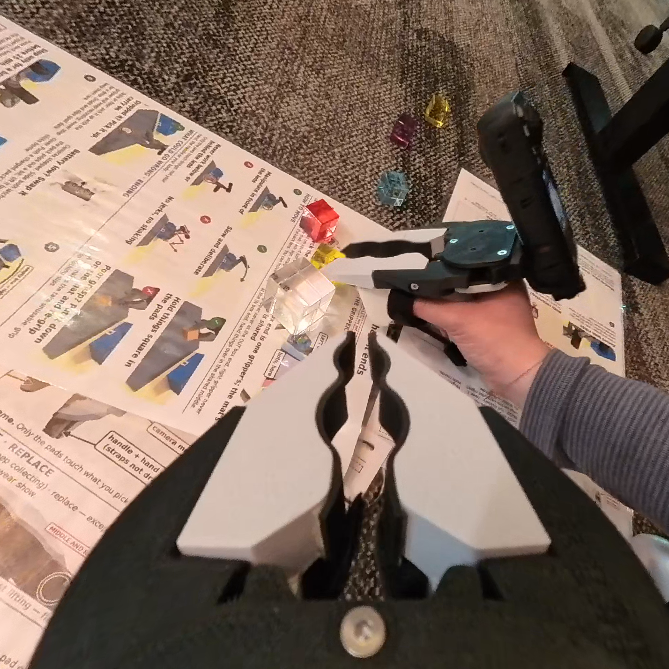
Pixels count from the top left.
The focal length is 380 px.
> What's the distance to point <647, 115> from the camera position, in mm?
It's 601 mm away.
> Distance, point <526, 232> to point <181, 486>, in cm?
About 24.0 cm apart.
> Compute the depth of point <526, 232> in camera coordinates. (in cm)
23.6 cm, roughly.
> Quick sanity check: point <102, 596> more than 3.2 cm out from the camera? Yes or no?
Yes
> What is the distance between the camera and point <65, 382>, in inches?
Depth: 9.9 in.
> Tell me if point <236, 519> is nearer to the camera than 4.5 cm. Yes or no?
No
